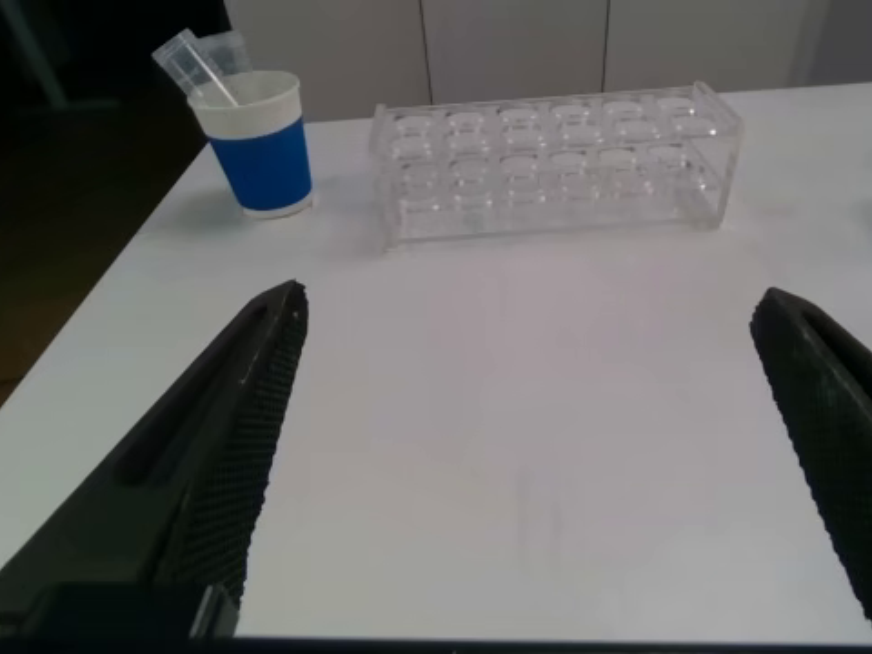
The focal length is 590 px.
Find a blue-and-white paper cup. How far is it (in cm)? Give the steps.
Location: (253, 129)
Opposite edges: (235, 74), (301, 208)
Apparent size = sqrt((301 - 235)**2 + (208 - 74)**2) = 149 px
Actual size ~ 10.8 cm
Depth = focal length * actual size / apparent size = 590 * 10.8 / 149 = 42.8 cm
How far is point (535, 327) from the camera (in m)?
0.34
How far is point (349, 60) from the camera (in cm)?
121.7
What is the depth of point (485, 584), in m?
0.23
